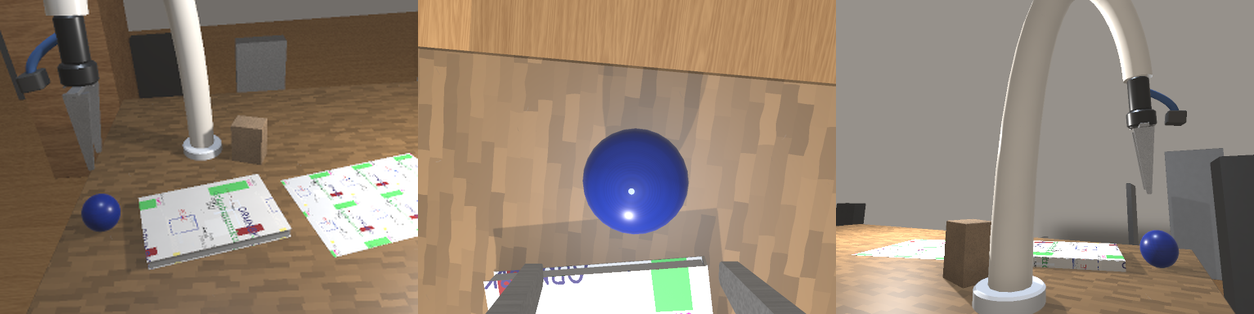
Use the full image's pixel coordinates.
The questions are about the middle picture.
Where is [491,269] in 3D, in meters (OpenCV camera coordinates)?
(-0.108, 0.090, 0.286)

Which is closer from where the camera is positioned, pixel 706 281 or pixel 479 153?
pixel 706 281

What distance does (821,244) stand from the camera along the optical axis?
0.263 m

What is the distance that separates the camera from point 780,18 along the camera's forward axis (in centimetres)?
97.9

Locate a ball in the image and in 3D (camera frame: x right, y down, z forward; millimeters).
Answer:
(635, 181), at (5, 13, 201)

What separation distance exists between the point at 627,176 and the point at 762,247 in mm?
128

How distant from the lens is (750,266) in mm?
269

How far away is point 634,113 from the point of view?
26.3 cm

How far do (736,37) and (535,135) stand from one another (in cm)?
86.0

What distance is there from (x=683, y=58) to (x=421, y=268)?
0.865 m

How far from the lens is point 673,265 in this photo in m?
0.265

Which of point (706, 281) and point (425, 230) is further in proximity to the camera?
point (425, 230)

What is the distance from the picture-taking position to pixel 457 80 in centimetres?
27.1

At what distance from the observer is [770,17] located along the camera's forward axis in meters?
0.980

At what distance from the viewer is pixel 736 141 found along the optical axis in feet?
0.852

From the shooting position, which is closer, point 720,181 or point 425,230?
point 720,181

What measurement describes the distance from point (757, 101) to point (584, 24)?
85.7cm

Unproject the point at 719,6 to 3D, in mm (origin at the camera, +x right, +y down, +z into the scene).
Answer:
(243, -400, 987)
